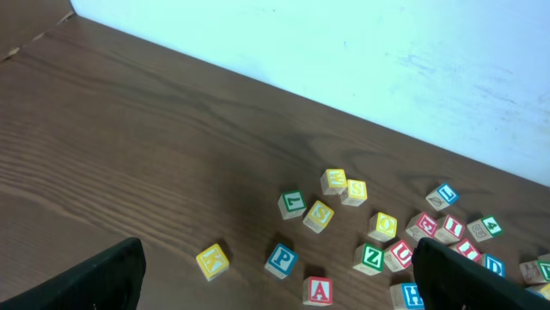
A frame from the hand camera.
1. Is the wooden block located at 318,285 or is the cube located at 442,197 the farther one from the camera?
the cube
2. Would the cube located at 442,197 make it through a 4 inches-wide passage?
yes
